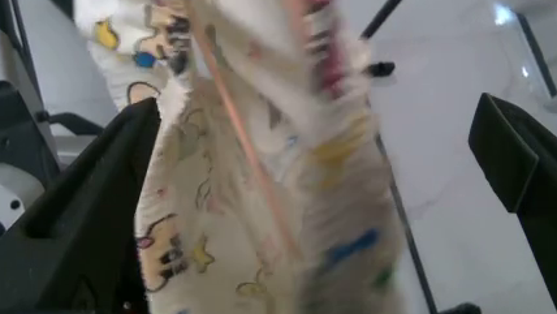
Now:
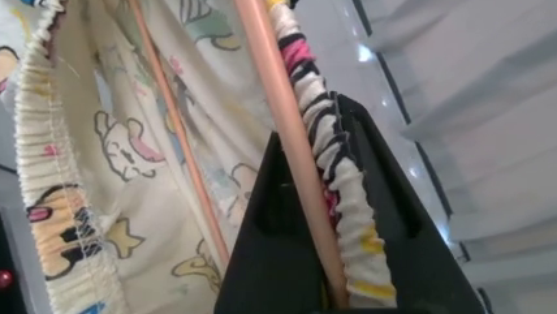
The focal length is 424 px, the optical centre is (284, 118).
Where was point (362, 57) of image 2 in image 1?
[499, 19]
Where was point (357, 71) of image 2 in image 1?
[492, 35]
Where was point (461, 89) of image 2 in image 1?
out of view
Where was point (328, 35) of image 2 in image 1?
out of view
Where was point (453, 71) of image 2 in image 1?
out of view
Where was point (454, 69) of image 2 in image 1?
out of view
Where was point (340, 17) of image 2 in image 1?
out of view
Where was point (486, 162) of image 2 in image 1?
out of view
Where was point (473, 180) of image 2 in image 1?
out of view
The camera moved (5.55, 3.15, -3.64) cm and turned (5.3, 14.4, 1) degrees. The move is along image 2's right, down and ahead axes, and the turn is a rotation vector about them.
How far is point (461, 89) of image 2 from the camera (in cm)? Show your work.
Same point in image 1: out of view, so can't triangulate
Estimated depth ≈ 143.7 cm
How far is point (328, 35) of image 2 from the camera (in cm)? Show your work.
Same point in image 1: out of view, so can't triangulate
Estimated depth ≈ 168.8 cm
